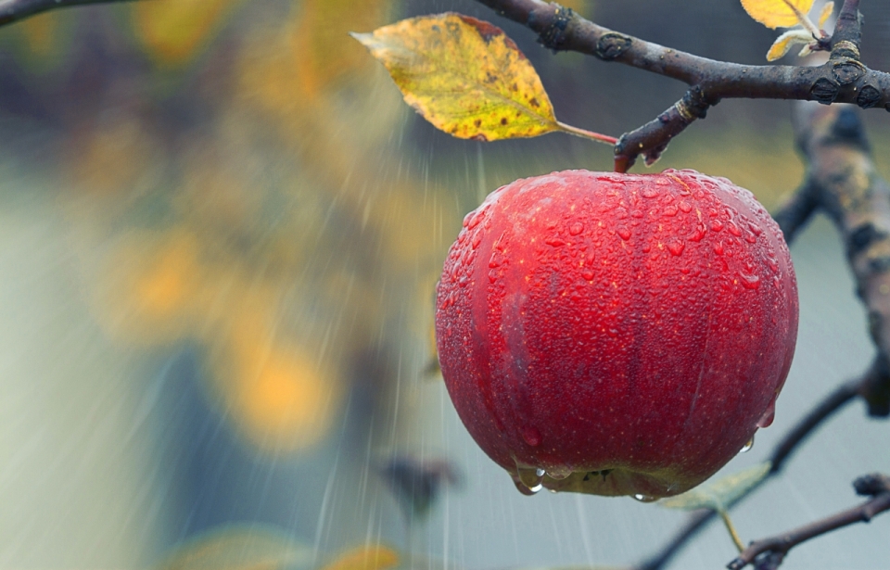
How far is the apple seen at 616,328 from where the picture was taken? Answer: 23.3 cm
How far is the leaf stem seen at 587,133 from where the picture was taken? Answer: 25.7 cm
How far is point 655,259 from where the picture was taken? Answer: 23.5 cm
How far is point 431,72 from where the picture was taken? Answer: 25.7 cm
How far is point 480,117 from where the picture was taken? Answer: 25.9 cm
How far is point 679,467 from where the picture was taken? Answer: 24.9 cm
